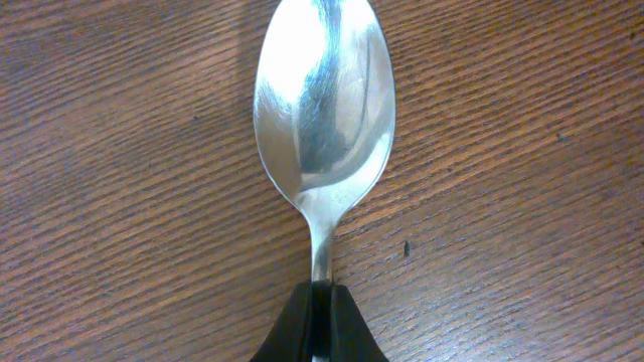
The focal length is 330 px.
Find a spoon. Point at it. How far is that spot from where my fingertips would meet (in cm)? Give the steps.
Where the fingertips would meet: at (318, 299), depth ≈ 9.5 cm
Spoon: at (325, 94), depth ≈ 9.8 cm
Ahead = object depth − fingertip depth = 9.8 − 9.5 = 0.3 cm
Right of the fingertips ≈ 0.2 cm
Down from the fingertips ≈ -6.0 cm
Distance = √(ahead² + right² + down²) = √(0.3² + 0.2² + (-6.0)²) = 6.0 cm
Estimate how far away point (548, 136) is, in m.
0.11
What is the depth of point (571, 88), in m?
0.11
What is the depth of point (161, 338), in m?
0.10
